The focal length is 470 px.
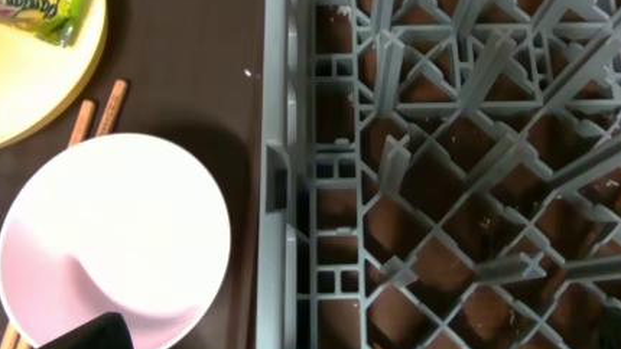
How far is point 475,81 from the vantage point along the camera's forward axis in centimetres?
25.3

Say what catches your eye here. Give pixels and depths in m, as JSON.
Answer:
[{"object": "grey rack", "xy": [516, 140], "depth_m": 0.204}]

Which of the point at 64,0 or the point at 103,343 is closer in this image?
the point at 103,343

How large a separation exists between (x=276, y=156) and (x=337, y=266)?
90 millimetres

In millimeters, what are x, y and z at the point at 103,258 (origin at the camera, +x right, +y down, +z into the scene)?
(-123, 51, 290)

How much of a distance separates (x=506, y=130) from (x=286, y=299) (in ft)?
0.573

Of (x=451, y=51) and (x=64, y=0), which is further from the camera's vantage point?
(x=64, y=0)

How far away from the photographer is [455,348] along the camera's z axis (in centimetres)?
25.5

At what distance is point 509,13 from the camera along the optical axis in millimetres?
303

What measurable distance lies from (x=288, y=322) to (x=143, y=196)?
145mm

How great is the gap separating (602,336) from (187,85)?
0.285 metres

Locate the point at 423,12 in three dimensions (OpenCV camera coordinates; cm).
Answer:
(7.6, -10.8, 30.8)

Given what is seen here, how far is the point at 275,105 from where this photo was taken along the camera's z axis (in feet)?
0.665

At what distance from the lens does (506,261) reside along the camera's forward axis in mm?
220

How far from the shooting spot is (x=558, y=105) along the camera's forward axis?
0.906 ft

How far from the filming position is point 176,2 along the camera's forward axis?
33.7 centimetres

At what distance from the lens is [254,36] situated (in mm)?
324

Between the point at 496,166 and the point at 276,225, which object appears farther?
the point at 496,166
